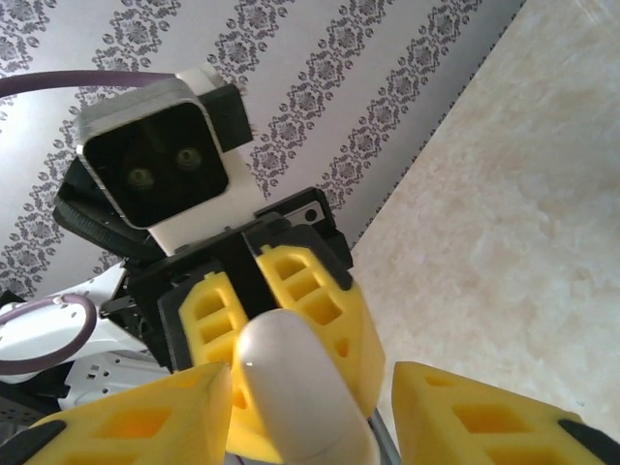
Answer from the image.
Prompt: How far away from the viewer does the point at (17, 172) sit? Tell me briefly.
Response: Looks like 59.0 centimeters.

Prompt: How far away from the viewer does the point at (543, 155) sit? Tell me briefly.
Response: Looks like 43.9 centimeters.

Prompt: How far away from the viewer does the point at (446, 198) sit? Tell me briefly.
Response: Looks like 55.1 centimeters.

Prompt: How far away from the viewer does the point at (308, 48) sit? Tell me briefly.
Response: Looks like 62.4 centimeters.

Prompt: How far away from the viewer does the point at (264, 35) sit? Tell me briefly.
Response: Looks like 60.1 centimeters.

